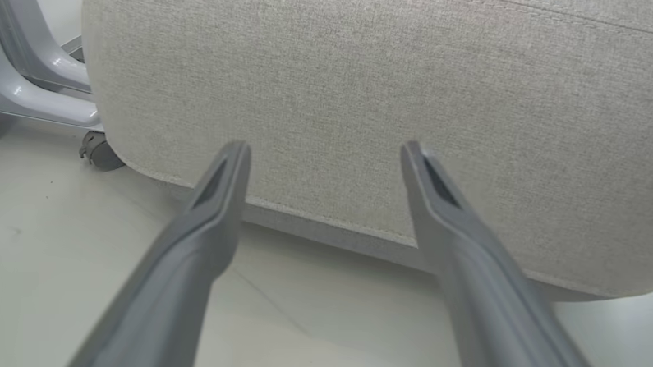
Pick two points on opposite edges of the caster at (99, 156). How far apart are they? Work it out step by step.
True size ≈ 5.4 cm
Opposite edges: (85, 135), (109, 170)
Size in pixels = √((109 - 85)² + (170 - 135)²) = 42 px
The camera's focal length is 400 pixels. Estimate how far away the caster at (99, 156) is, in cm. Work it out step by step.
Depth = focal length × true size / size in pixels = 400 × 5.4 / 42 = 51.4 cm
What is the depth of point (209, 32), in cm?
28.3
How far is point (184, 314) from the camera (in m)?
0.070
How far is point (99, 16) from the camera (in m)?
0.315
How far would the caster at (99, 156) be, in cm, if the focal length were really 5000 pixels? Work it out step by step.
Depth = focal length × true size / size in pixels = 5000 × 5.4 / 42 = 642.9 cm
